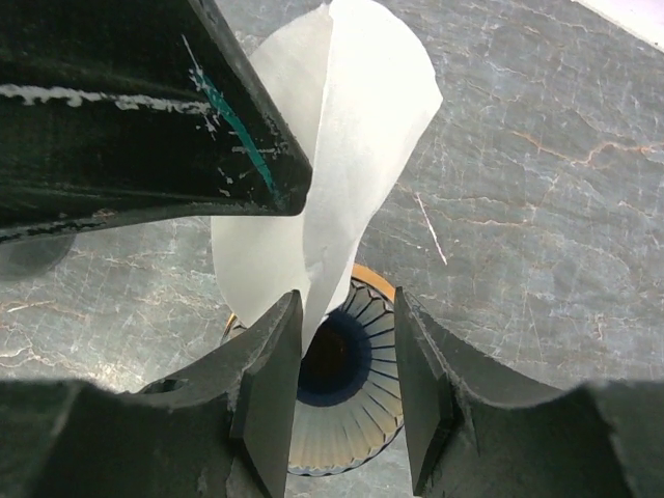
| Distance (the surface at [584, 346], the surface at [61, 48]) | 0.418 m |
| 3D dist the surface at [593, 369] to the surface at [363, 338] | 0.234 m |
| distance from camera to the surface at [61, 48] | 0.067 m |
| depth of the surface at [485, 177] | 0.407 m |
